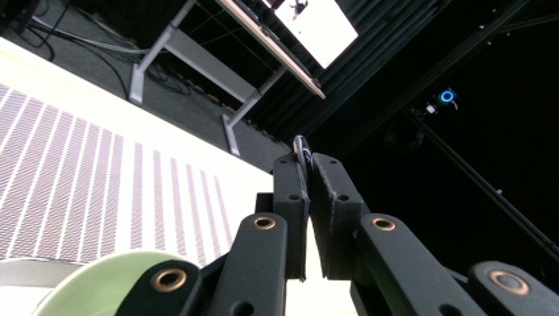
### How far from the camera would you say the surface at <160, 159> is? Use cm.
Around 34.1 centimeters.

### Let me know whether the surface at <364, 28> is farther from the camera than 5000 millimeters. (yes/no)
No.

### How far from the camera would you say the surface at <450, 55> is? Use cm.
I'd say 150.7 centimeters.

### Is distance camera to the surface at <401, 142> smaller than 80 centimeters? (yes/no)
No.

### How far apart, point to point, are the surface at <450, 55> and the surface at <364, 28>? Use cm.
Around 96.7 centimeters.

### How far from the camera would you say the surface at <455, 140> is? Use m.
Roughly 1.431 meters.

